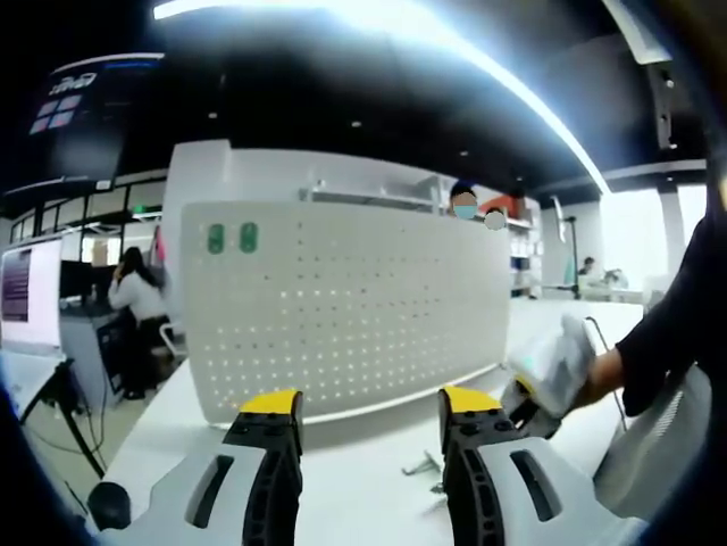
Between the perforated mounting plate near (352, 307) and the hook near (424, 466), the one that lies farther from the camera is the perforated mounting plate.
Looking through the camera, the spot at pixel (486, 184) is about 3.74 meters away.
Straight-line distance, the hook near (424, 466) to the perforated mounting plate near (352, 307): 0.27 meters.
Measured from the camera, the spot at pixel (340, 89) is 1.80 meters away.
